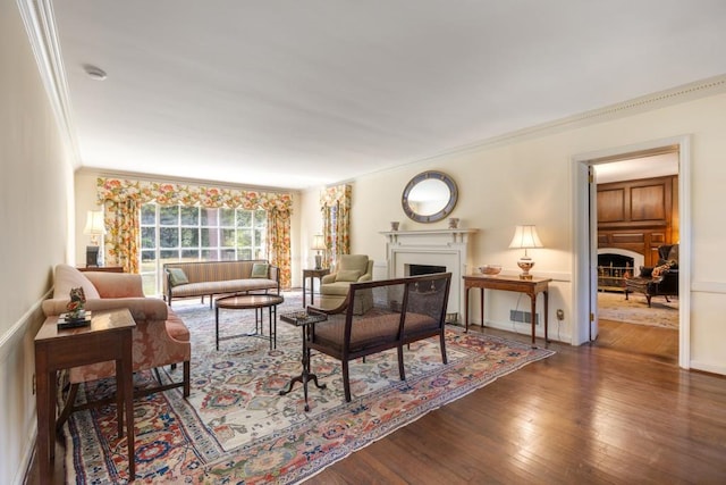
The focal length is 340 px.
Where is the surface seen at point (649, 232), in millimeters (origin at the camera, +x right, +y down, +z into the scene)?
(5976, -213, 7078)

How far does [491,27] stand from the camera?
2066mm

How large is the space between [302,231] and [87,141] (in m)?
4.60

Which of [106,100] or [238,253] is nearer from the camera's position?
[106,100]

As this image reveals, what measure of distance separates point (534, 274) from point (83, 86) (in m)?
4.87

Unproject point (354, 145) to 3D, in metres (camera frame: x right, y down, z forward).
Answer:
(-0.11, -1.30, 4.58)

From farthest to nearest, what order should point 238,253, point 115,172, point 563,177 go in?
point 238,253 > point 115,172 > point 563,177

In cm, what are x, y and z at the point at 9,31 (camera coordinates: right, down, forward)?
(-167, -100, 160)

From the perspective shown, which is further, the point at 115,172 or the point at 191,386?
the point at 115,172

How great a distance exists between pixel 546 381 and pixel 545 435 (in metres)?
0.88

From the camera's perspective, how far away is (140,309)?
223 centimetres

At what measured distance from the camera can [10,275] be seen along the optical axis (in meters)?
1.59

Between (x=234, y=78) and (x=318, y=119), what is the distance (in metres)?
1.06

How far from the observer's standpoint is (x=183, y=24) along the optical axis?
6.63 feet

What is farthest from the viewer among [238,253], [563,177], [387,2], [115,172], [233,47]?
[238,253]

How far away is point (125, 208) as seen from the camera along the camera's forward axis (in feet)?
20.2

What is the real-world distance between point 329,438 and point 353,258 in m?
4.05

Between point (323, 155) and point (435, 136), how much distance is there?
169cm

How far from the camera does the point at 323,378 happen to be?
2.84 m

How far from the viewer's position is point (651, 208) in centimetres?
702

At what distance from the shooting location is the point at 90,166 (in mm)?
5734

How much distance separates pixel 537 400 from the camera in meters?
2.45

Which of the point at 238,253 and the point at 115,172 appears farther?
the point at 238,253
